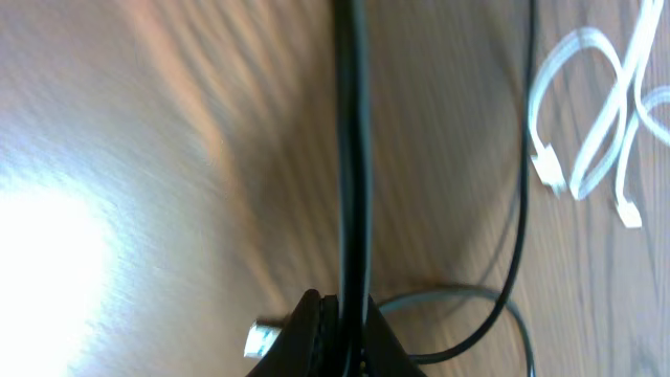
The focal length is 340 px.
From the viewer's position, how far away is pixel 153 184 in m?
0.123

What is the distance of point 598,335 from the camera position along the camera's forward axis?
269 mm

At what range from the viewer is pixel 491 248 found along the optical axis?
0.202 m

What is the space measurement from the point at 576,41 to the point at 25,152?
10.76 inches

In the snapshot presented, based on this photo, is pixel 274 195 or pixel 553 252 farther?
pixel 553 252

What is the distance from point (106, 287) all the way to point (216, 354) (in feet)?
0.169

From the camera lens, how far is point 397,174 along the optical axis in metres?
0.165

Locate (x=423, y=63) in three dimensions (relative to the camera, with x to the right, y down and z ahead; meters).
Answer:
(0.041, -0.060, 0.162)

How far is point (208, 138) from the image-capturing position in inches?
5.04

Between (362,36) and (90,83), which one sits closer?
(90,83)

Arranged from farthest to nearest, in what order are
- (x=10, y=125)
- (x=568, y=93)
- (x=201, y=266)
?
1. (x=568, y=93)
2. (x=201, y=266)
3. (x=10, y=125)

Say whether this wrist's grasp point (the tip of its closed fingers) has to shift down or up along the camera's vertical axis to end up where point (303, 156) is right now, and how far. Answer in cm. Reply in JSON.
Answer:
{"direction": "up", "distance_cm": 4.7}

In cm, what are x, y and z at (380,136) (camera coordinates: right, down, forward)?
(2.0, -2.4, 15.8)

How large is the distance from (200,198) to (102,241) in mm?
36

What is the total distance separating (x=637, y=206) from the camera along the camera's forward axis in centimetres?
26.2

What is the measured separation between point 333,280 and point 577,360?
0.233 meters

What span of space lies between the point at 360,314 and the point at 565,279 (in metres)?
0.226

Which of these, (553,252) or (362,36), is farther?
(553,252)

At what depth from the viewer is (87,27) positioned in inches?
4.25

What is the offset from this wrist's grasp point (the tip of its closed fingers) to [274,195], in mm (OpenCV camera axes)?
(-25, -31, 47)

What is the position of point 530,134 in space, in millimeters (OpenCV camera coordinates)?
(114, -32, 199)

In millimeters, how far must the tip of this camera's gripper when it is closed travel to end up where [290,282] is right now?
60

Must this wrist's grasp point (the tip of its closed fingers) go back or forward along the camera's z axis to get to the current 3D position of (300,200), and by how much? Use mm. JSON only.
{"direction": "forward", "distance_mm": 52}

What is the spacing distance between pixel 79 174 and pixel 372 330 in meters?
0.109

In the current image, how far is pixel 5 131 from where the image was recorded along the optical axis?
0.104m

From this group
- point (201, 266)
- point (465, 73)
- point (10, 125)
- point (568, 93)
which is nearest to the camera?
point (10, 125)

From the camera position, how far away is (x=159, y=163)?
123 millimetres
